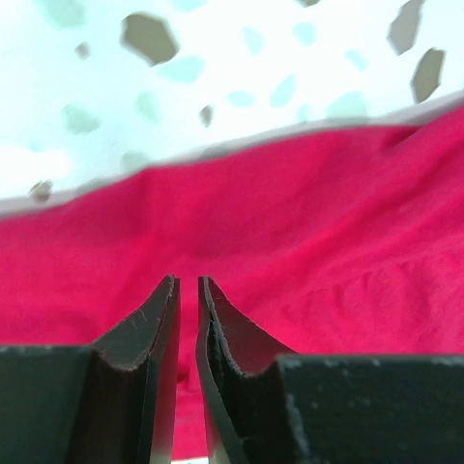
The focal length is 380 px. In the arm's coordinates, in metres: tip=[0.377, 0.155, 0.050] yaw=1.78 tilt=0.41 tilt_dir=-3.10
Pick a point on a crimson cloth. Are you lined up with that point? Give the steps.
Crimson cloth: pixel (343, 237)
Going straight down, the gripper lands at: (183, 244)
Gap right in the image ≈ 0.076 m
Gap up in the image ≈ 0.002 m
Image right, in the arm's axes = (cos(yaw), sin(yaw)) = (cos(1.78), sin(1.78)) = (-0.208, 0.978)
Image up, in the arm's axes = (-sin(yaw), cos(yaw)) = (-0.978, -0.208)
Move = gap right × image right + gap up × image up = 0.076 × (-0.208, 0.978) + 0.002 × (-0.978, -0.208) = (-0.018, 0.074) m
Goal = tip + move = (0.377, 0.155) + (-0.018, 0.074) = (0.359, 0.229) m
Distance to move = √((-0.018)² + 0.074²) = 0.076 m
Lined up (within 0.02 m)? 0.076 ≥ 0.02, so no
